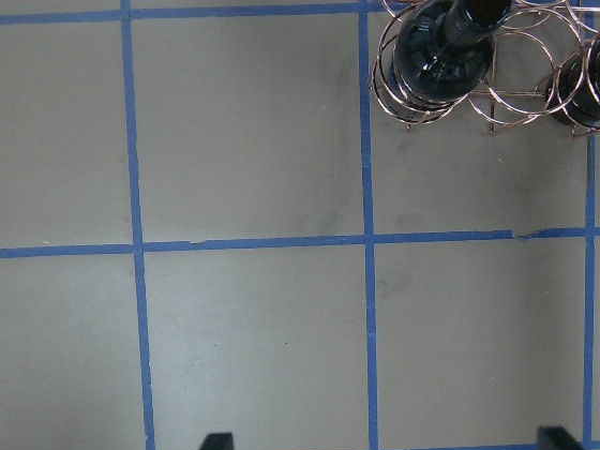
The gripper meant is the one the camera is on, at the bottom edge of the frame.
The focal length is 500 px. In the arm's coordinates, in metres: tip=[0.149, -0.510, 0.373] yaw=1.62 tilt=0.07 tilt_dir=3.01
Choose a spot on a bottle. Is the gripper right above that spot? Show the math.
Bottle: at (444, 45)
Where the gripper would land: (353, 301)
Error right in the picture ≈ 0.059 m
Error up in the picture ≈ 0.193 m
Picture right, in the arm's axes = (cos(yaw), sin(yaw)) = (cos(1.62), sin(1.62)) = (-0.049, 0.999)
Picture up, in the arm's axes = (-sin(yaw), cos(yaw)) = (-0.999, -0.049)
Move = error right · picture right + error up · picture up = 0.059 · (-0.049, 0.999) + 0.193 · (-0.999, -0.049) = (-0.196, 0.049) m
New position = tip + move = (0.149, -0.510) + (-0.196, 0.049) = (-0.047, -0.461) m
Length of the move = √((-0.196)² + 0.049²) = 0.202 m
Lined up (within 0.02 m)? 0.202 ≥ 0.02, so no
